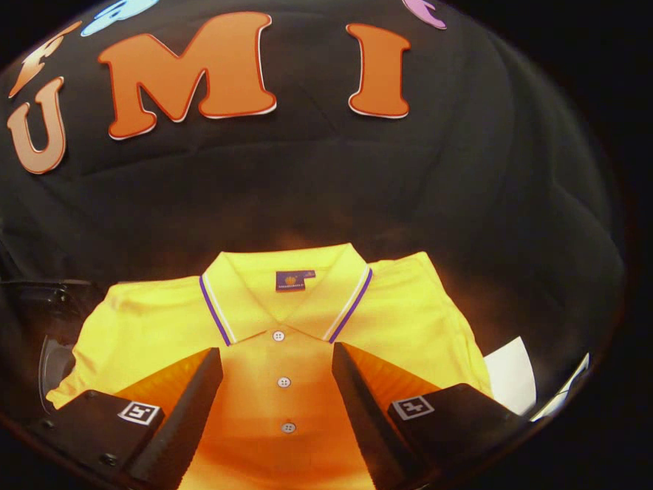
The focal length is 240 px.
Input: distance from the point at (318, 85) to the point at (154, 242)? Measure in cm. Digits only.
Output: 61.8
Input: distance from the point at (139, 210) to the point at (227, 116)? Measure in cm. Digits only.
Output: 35.0
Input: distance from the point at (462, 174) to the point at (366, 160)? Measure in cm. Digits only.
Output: 34.5
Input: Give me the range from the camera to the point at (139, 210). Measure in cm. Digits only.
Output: 47.4
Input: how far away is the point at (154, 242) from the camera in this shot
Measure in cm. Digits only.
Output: 55.0
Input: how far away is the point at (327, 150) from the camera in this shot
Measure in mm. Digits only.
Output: 511
